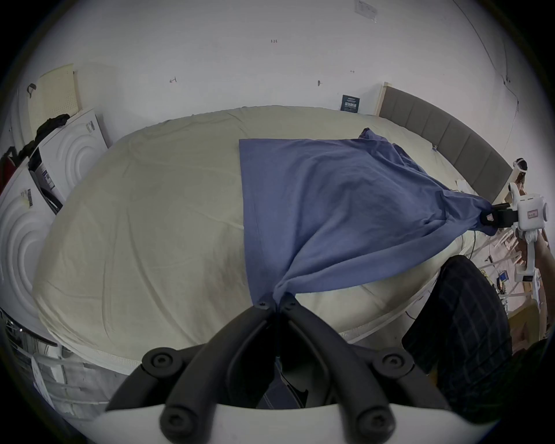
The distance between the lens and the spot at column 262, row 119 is 637mm.
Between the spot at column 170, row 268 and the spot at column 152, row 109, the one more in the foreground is the spot at column 170, row 268.
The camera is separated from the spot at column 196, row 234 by 247mm.
